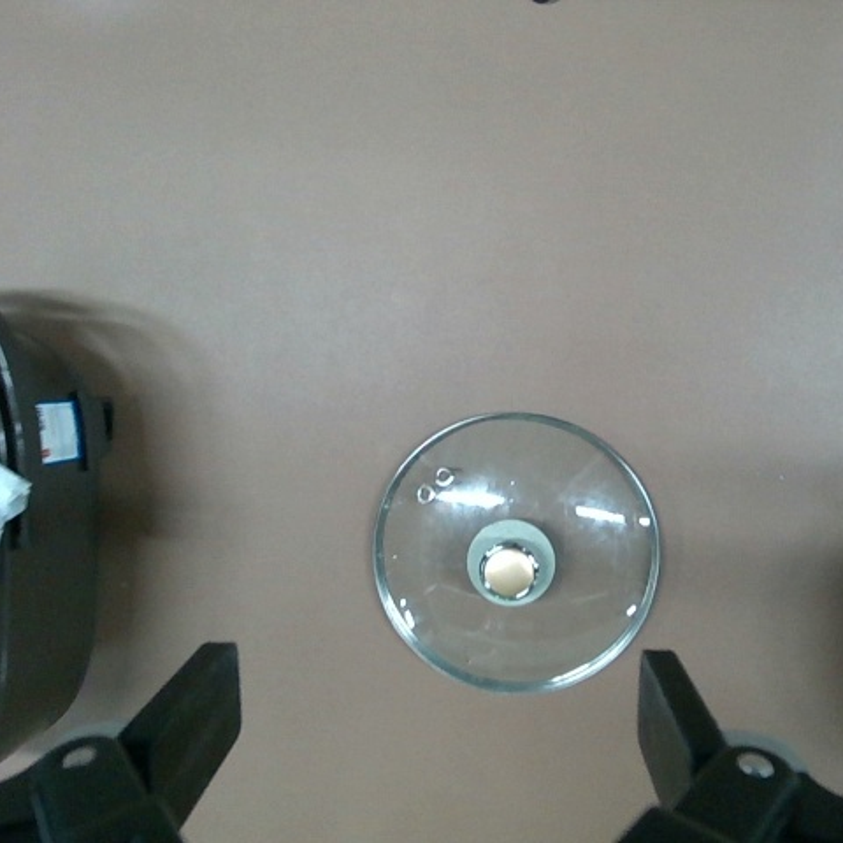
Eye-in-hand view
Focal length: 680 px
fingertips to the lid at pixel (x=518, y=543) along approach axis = 37.7 cm
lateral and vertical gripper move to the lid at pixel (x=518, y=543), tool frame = 3.8 cm to the right and 6.3 cm down
